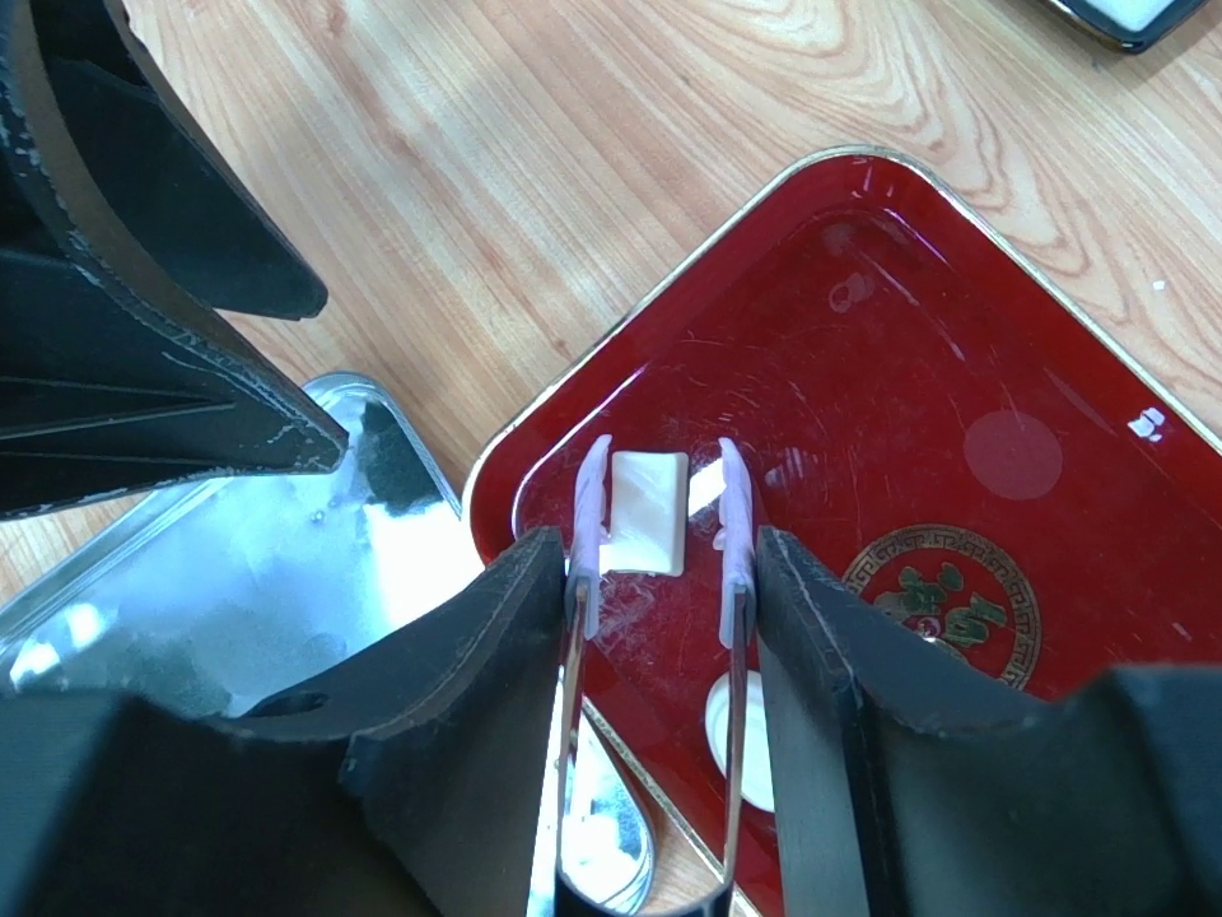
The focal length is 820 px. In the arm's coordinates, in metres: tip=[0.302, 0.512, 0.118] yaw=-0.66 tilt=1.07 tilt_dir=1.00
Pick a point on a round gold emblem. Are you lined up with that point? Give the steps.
Round gold emblem: pixel (942, 597)
Spot straight below the gripper: (706, 570)
Error right in the picture ≈ 0.065 m
Error up in the picture ≈ -0.009 m
Picture right, in the arm's axes = (cos(yaw), sin(yaw)) = (cos(-0.66), sin(-0.66)) = (0.790, -0.613)
Picture up, in the arm's axes = (-sin(yaw), cos(yaw)) = (0.613, 0.790)
Move = error right × picture right + error up × picture up = 0.065 × (0.790, -0.613) + (-0.009) × (0.613, 0.790) = (0.046, -0.047) m
Goal = tip + move = (0.302, 0.512) + (0.046, -0.047) = (0.348, 0.465) m
Length of the move = √(0.046² + (-0.047)²) = 0.066 m
Lined up (within 0.02 m)? 0.066 ≥ 0.02, so no
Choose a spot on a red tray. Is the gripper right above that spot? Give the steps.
Red tray: pixel (1018, 363)
Spot straight below the gripper: (706, 570)
Error right in the picture ≈ 0.089 m
Error up in the picture ≈ 0.056 m
Picture right, in the arm's axes = (cos(yaw), sin(yaw)) = (cos(-0.66), sin(-0.66)) = (0.790, -0.613)
Picture up, in the arm's axes = (-sin(yaw), cos(yaw)) = (0.613, 0.790)
Move = error right × picture right + error up × picture up = 0.089 × (0.790, -0.613) + 0.056 × (0.613, 0.790) = (0.105, -0.010) m
Goal = tip + move = (0.302, 0.512) + (0.105, -0.010) = (0.407, 0.502) m
Length of the move = √(0.105² + (-0.010)²) = 0.105 m
Lined up (within 0.02 m)? 0.105 ≥ 0.02, so no
